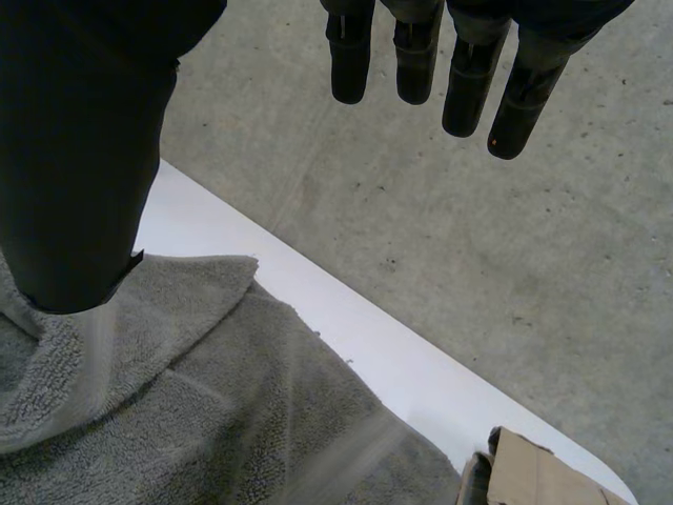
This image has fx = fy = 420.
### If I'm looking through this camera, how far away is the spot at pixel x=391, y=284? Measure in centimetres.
67.1 cm

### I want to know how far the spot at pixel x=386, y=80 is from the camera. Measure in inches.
24.9 in

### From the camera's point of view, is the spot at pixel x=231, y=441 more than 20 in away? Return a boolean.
false

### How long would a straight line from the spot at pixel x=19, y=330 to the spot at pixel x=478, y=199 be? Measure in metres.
0.555 m

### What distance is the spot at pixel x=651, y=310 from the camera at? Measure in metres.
0.550 m

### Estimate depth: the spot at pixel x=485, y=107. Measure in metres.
0.585 m

